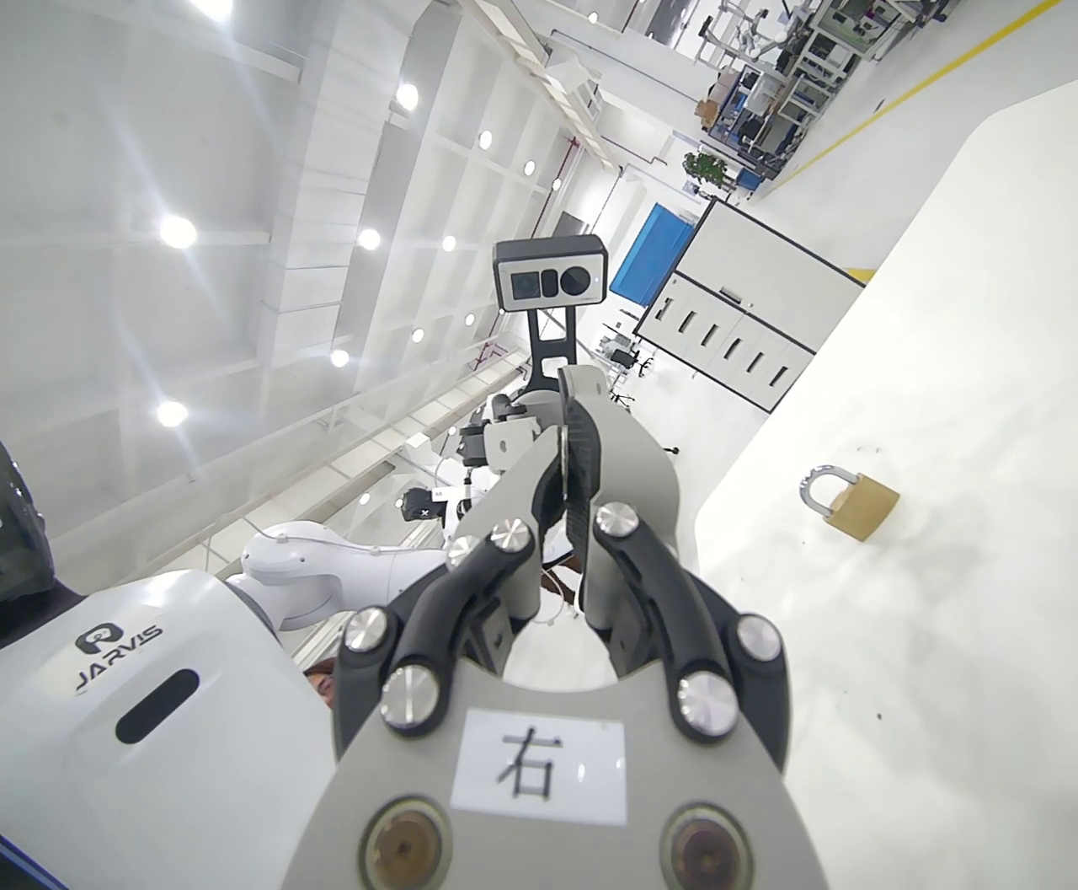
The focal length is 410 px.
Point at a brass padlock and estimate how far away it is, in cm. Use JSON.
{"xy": [859, 511], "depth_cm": 28.4}
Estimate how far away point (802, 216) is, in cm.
342.2
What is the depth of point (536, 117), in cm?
472.9
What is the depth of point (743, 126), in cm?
454.7
